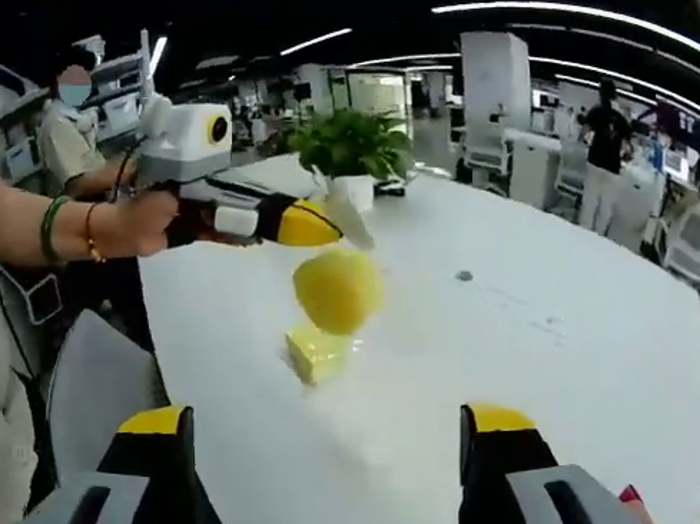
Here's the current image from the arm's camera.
Comparing pixel (123, 251) and pixel (368, 208), the more distant object is pixel (368, 208).
The real-world distance between pixel (169, 305) and pixel (123, 251) is approximately 41.8 cm.
Going straight from pixel (203, 361) to pixel (266, 201) covers 35.5 cm.
Checking pixel (169, 305) against pixel (203, 361), the farther from the camera turns out to be pixel (169, 305).
Of pixel (266, 201) and pixel (478, 112), the camera is closer to pixel (266, 201).
The distance from the camera to pixel (203, 57) is 415.6 cm.
